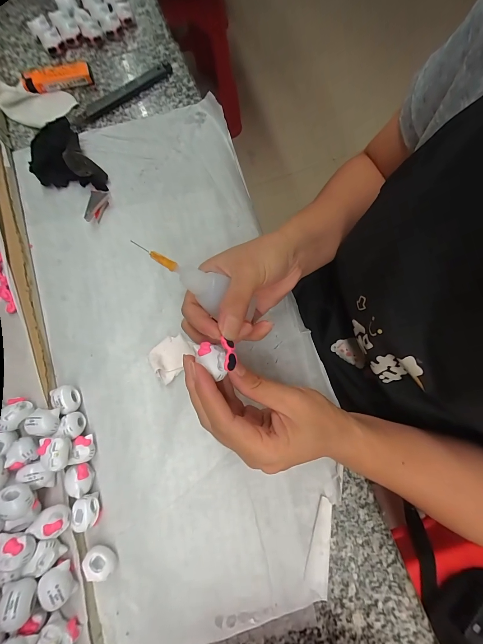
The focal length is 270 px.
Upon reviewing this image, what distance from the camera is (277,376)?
0.261 meters

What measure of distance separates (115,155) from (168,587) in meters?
0.426

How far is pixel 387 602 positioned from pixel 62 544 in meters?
0.264

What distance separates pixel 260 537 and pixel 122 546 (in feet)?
0.378

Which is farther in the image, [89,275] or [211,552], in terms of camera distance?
[89,275]

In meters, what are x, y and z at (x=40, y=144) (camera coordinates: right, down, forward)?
(-0.217, -0.192, 0.297)

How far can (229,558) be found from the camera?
0.226 meters

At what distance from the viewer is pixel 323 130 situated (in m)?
1.453

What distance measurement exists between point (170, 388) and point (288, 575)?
181 millimetres

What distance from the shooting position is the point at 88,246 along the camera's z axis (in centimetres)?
29.2

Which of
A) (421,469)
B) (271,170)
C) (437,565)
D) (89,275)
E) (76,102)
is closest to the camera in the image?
(421,469)

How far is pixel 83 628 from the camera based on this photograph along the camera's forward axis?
0.675 ft

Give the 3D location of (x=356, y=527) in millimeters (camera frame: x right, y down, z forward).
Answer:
(98, 176, 235)

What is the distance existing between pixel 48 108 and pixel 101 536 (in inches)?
18.36

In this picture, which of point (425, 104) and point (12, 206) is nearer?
point (425, 104)

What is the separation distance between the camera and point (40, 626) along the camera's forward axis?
192mm

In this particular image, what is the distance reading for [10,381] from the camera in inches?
9.55

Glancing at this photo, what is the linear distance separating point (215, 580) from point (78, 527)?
4.62 inches

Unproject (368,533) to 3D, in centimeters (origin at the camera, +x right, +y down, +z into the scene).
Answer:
(10.9, 18.0, 23.5)

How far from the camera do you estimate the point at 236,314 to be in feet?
0.594

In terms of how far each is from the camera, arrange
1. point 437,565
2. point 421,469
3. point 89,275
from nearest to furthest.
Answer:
point 421,469 → point 89,275 → point 437,565

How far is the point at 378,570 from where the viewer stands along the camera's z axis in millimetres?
229

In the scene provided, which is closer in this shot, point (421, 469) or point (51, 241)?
point (421, 469)
